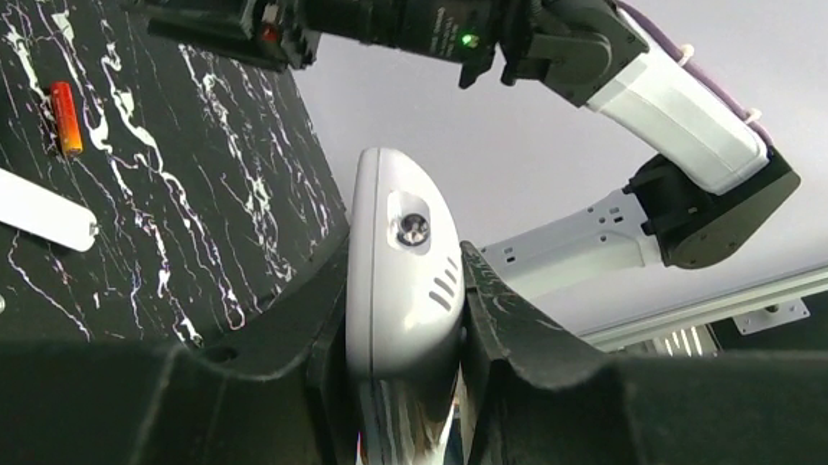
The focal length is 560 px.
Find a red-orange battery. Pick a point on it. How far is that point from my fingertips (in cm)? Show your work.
Where the fingertips would meet: pixel (409, 251), depth ≈ 14.9 cm
Red-orange battery: pixel (61, 92), depth ≈ 33.1 cm
Ahead = object depth − fingertip depth = 33.1 − 14.9 = 18.2 cm
Right of the fingertips ≈ -21.0 cm
Down from the fingertips ≈ -7.0 cm
Total distance = √(ahead² + right² + down²) = √(18.2² + (-21.0)² + (-7.0)²) = 28.7 cm
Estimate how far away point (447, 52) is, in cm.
32.8
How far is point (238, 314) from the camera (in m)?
0.45
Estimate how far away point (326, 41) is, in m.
0.84
